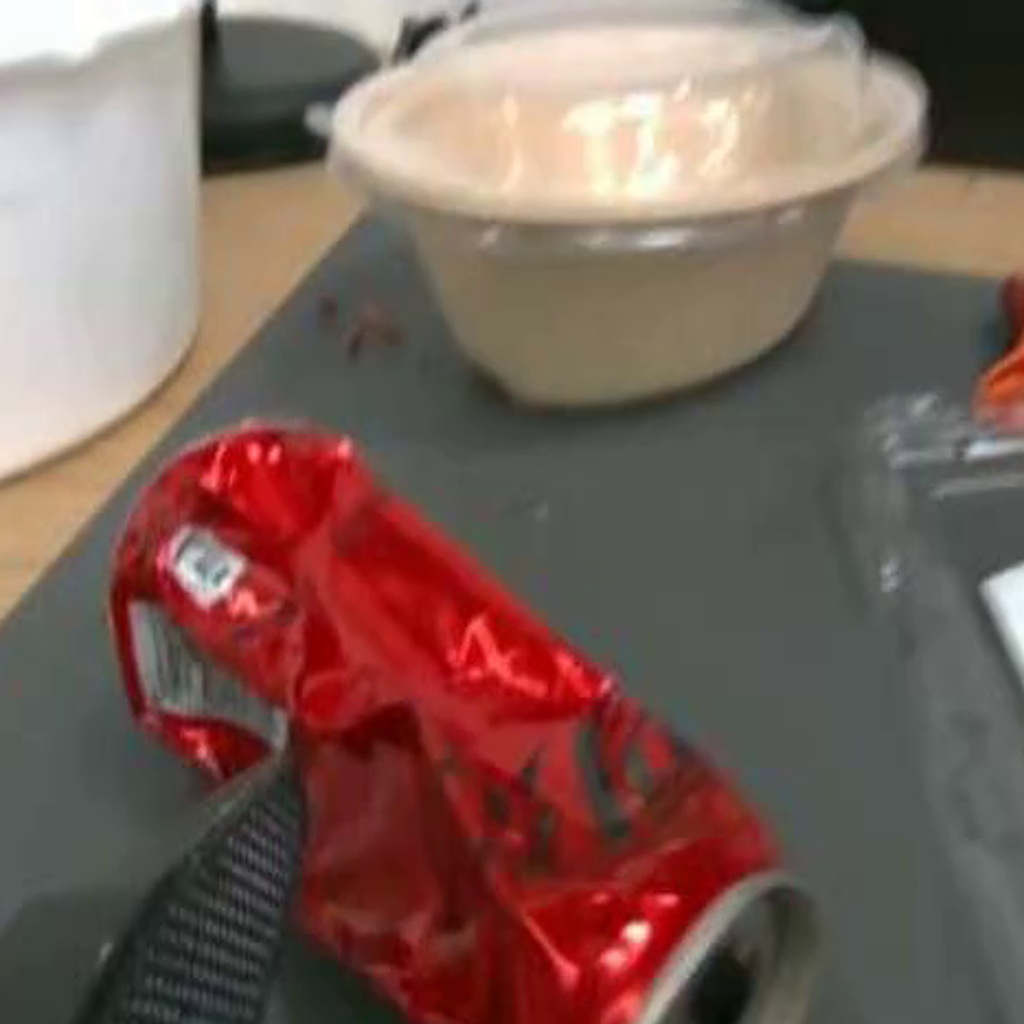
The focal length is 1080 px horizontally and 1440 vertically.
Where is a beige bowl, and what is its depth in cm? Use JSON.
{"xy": [606, 246], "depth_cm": 27.5}
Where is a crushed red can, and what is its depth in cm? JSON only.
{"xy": [540, 871], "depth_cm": 13.6}
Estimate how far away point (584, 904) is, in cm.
13.1
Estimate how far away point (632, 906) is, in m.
0.131
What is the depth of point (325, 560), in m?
0.186
